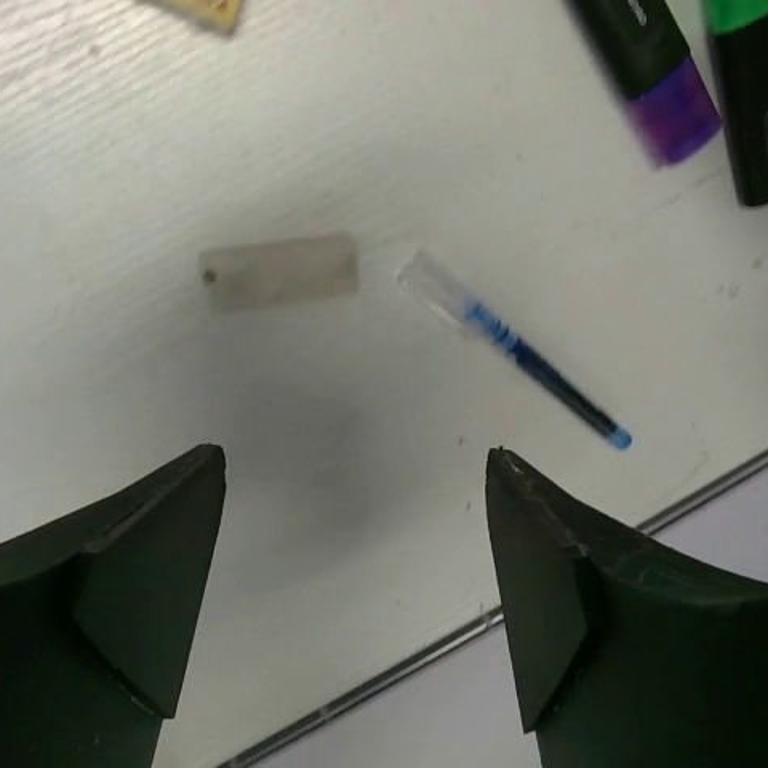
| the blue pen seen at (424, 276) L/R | right |
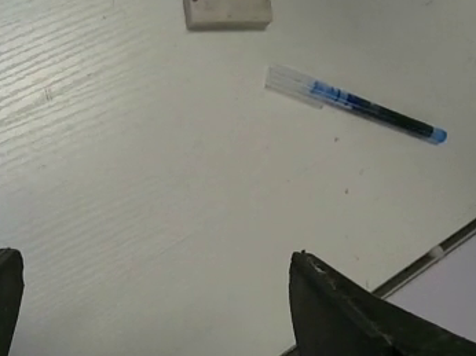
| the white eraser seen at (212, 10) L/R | right |
